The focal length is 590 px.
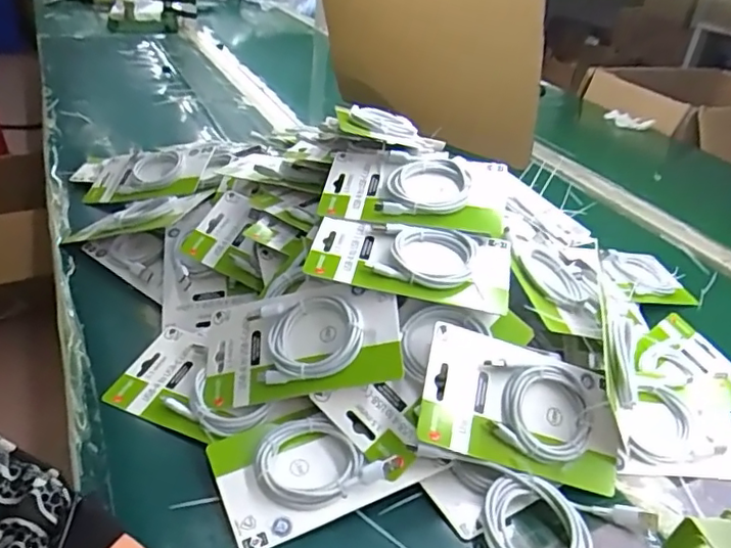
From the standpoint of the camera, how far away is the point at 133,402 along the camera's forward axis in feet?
1.734

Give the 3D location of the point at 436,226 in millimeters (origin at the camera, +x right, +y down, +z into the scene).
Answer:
(66, -44, 558)

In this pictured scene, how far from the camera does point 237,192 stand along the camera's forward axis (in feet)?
2.289

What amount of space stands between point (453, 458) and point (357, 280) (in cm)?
16.6

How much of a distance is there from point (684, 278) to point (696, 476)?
0.382 m

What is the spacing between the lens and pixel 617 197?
1045 millimetres

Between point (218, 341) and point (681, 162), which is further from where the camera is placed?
point (681, 162)

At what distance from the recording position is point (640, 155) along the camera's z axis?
1.385m

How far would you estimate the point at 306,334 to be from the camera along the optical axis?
522 millimetres

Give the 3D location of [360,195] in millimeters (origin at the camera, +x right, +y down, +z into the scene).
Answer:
(-5, -78, 595)

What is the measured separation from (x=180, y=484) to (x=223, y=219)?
29.9 cm

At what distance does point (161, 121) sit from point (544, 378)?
1143 mm

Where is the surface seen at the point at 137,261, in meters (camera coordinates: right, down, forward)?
(-0.264, -0.015, 0.687)

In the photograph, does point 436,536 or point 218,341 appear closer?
point 436,536

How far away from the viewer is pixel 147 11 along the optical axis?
6.416ft

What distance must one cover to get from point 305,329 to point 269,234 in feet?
0.484

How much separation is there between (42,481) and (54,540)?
3.5 centimetres

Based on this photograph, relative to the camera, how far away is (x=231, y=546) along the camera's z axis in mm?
423

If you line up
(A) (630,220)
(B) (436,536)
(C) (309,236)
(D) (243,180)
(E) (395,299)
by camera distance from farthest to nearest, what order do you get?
(A) (630,220) > (D) (243,180) > (C) (309,236) > (E) (395,299) > (B) (436,536)

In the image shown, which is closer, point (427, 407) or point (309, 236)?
point (427, 407)

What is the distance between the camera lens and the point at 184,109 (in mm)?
1320

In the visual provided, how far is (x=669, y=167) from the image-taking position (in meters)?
1.371

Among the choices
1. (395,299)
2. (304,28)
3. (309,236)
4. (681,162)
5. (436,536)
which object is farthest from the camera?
(304,28)
